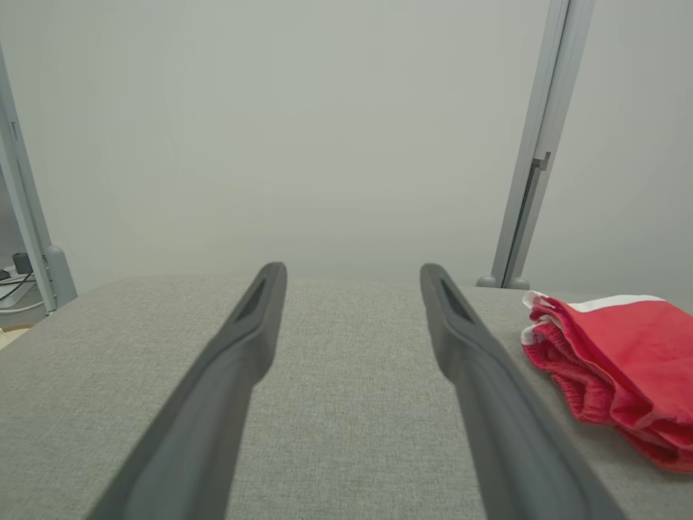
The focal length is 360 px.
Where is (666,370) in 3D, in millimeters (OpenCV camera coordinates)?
(214, 75, 222)

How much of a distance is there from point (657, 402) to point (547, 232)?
57.1 centimetres

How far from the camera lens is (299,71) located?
62.4 centimetres

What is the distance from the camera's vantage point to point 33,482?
0.216m

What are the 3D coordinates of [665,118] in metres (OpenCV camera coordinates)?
(0.574, -0.255, 0.585)

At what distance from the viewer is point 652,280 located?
0.720m

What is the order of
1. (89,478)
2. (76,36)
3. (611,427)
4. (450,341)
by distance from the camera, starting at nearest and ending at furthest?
(450,341) < (89,478) < (611,427) < (76,36)

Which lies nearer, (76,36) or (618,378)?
(618,378)

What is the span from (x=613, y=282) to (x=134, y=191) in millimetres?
1042

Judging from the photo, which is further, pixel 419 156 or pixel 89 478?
pixel 419 156

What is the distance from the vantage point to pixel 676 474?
0.212 metres

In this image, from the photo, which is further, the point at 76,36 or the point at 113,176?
the point at 113,176

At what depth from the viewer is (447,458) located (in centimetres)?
22.8

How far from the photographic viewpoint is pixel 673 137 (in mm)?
597

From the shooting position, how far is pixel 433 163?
2.183 feet

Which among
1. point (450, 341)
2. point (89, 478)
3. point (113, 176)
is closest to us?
point (450, 341)

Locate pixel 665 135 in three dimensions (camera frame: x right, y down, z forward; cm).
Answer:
(58.4, -22.8, 59.7)

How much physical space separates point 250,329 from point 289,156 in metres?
0.656

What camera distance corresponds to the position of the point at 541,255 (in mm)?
725

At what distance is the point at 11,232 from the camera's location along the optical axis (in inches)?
63.48

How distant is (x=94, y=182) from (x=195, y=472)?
0.894 m

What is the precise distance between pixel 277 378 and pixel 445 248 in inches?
20.87

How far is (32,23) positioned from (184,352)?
74.4cm
